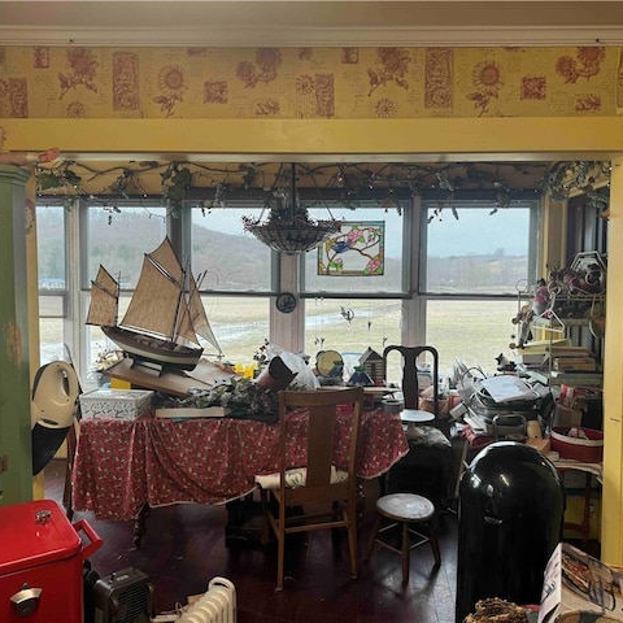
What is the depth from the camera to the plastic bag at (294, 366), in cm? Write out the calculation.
Edges: (272, 344), (313, 389)
Physical size across the view ~ 37.5 cm
Apparent size = sqrt((313 - 272)**2 + (389 - 344)**2) = 61 px
Focal length ~ 570 px
Depth = focal length * physical size / apparent size = 570 * 37.5 / 61 = 350.4 cm
